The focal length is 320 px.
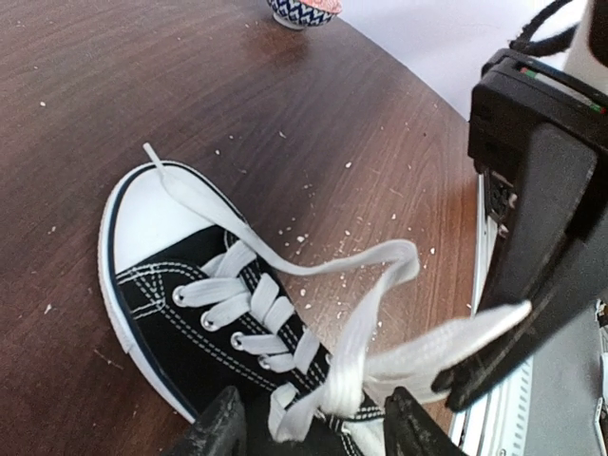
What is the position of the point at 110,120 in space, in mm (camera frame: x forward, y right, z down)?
(195, -150, -88)

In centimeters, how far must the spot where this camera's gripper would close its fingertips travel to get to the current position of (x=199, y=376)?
6.5

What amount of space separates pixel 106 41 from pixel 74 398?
30.1cm

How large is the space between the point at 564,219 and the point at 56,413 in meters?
0.216

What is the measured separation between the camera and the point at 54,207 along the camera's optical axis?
152mm

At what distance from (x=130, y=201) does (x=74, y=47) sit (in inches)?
8.42

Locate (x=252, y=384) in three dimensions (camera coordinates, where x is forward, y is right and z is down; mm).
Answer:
(139, -28, 69)

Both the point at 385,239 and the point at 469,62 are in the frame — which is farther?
the point at 469,62

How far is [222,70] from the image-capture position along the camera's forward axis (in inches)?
10.86

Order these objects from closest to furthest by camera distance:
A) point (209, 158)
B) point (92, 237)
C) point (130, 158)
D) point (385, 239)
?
point (92, 237), point (130, 158), point (209, 158), point (385, 239)

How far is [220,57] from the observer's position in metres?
0.285

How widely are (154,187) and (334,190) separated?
158 mm

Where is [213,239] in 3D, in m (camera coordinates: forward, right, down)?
(0.147, -0.047, 0.001)

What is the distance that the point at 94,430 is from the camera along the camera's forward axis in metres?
0.115

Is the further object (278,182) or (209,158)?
(278,182)

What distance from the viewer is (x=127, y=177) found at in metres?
0.146

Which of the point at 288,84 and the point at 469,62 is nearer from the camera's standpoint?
the point at 288,84

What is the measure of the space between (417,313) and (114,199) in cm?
23.3

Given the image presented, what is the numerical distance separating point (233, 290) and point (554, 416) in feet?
1.407

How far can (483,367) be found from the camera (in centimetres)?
6.8

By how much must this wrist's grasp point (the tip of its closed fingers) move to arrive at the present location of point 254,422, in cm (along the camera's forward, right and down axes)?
(3.8, -2.8, 3.3)

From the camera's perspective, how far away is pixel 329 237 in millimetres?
243

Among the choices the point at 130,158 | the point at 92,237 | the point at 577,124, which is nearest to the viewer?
the point at 577,124

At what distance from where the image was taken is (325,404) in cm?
7.3

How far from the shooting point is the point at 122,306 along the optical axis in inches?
5.07

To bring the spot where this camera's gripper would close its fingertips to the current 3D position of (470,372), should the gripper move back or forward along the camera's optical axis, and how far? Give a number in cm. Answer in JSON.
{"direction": "back", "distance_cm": 2.3}

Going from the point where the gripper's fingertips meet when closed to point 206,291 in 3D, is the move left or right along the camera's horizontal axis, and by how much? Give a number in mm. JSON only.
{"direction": "left", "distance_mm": 47}
